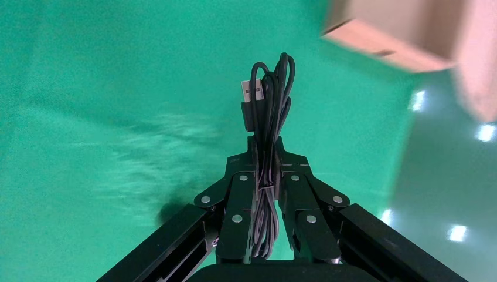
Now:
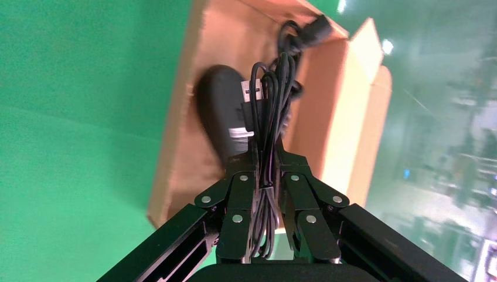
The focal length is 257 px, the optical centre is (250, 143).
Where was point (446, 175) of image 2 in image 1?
out of view
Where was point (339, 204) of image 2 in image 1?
on the gripper
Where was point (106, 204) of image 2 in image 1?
[301, 18]
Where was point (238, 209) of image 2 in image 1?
on the gripper
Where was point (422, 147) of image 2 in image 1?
out of view
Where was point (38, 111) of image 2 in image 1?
out of view
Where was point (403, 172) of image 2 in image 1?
out of view
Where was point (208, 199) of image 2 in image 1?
on the gripper
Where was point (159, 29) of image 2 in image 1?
out of view
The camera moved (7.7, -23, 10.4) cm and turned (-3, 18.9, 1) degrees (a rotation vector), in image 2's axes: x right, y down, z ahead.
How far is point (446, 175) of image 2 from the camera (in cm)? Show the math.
Same point in image 1: out of view, so can't triangulate
Depth ≈ 74.6 cm
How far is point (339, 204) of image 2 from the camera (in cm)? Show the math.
Same point in image 1: it moves with the camera, so can't triangulate
Depth ≈ 9.7 cm
